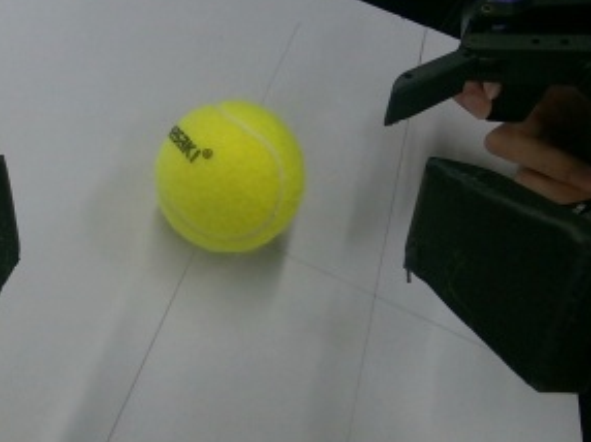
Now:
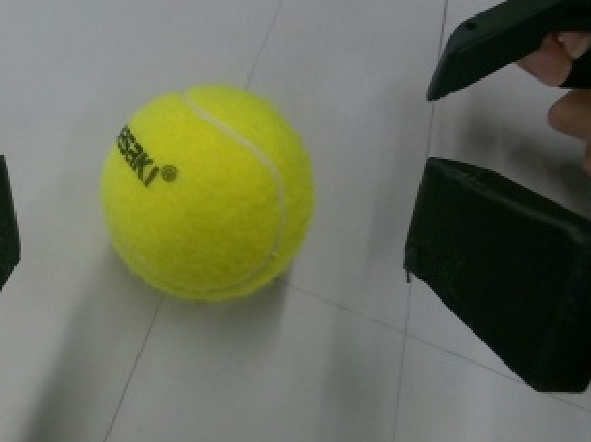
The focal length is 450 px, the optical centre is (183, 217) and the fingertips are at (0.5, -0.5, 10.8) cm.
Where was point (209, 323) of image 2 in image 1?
[228, 275]
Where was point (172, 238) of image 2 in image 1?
[207, 197]
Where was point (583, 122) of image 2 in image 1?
[508, 148]
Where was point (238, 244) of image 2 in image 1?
[252, 203]
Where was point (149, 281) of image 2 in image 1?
[186, 235]
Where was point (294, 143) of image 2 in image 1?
[291, 141]
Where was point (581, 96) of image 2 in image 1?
[507, 127]
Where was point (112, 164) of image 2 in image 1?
[166, 150]
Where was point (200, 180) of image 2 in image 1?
[227, 158]
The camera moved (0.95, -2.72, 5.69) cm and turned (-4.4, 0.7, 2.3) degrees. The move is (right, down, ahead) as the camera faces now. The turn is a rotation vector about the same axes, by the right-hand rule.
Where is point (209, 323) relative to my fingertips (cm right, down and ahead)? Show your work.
Same point in image 1: (228, 275)
Lens distortion: small
Corrected for the turn = (228, 275) rotated by (4.4, -0.7, -2.3) degrees = (224, 238)
Shift in y = 238 - 323 = -85 px
Pixels from centre = 238 - 217 = 21 px
Depth = (focal length * move down - pixels from centre * move ahead) / shift = (450 * (-2.72) - 21 * 5.69) / (-85) = (-1224 - 119.49) / (-85) = -1343.49 / (-85) = 15.8 cm
Right of the camera = (x - centre x) * depth / focal length = (209 - 183) * 15.8 / 450 = 0.9 cm
Down from the camera = (y - centre y) * depth / focal length = (323 - 217) * 15.8 / 450 = 3.7 cm
From the fingertips = (right, down, depth) - fingertips = (0.9, 3.7, 15.8) - (0.5, -0.5, 10.8) = (0.4, 4.2, 5.0) cm
Between the fingers? no
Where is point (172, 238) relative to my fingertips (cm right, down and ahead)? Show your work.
Same point in image 1: (207, 197)
Lens distortion: small
Corrected for the turn = (207, 197) rotated by (4.4, -0.7, -2.3) degrees = (200, 161)
Shift in y = 161 - 238 = -77 px
Pixels from centre = 161 - 217 = -56 px
Depth = (focal length * move down - pixels from centre * move ahead) / shift = (450 * (-2.72) - (-56) * 5.69) / (-77) = (-1224 - (-318.64)) / (-77) = -905.36 / (-77) = 11.8 cm
Right of the camera = (x - centre x) * depth / focal length = (172 - 183) * 11.8 / 450 = -0.3 cm
Down from the camera = (y - centre y) * depth / focal length = (238 - 217) * 11.8 / 450 = 0.6 cm
From the fingertips = (right, down, depth) - fingertips = (-0.3, 0.6, 11.8) - (0.5, -0.5, 10.8) = (-0.8, 1.1, 1.0) cm
Between the fingers? maybe
